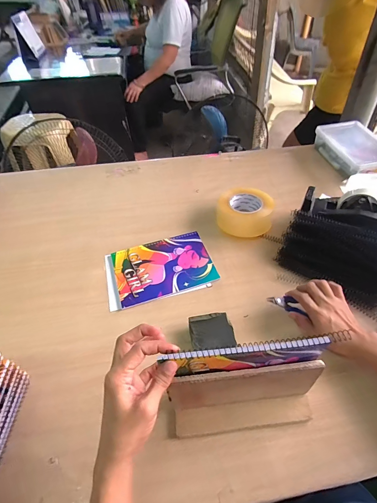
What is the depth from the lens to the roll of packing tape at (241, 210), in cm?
66.3
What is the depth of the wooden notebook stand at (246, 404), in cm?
37.2
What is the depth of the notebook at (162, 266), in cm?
59.0
